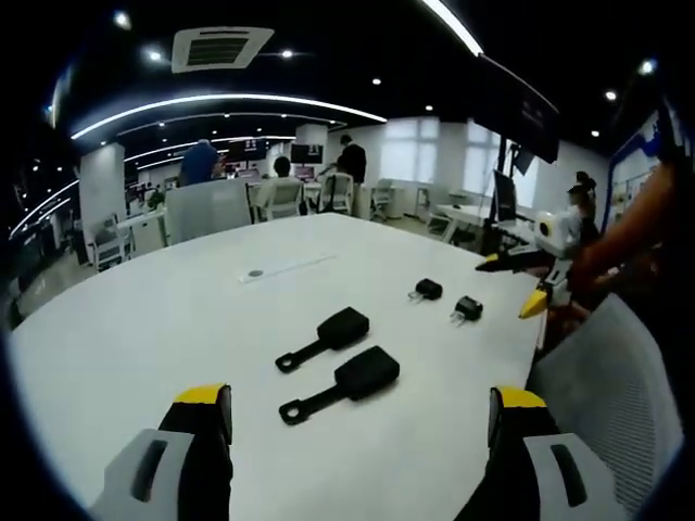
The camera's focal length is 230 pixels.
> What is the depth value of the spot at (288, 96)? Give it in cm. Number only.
335.2
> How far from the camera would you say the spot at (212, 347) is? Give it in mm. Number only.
303
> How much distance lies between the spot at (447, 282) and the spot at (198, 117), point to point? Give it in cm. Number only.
612.6
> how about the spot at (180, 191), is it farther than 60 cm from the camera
yes
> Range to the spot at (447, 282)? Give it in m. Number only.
0.552
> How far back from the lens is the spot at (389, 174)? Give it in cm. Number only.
483.7
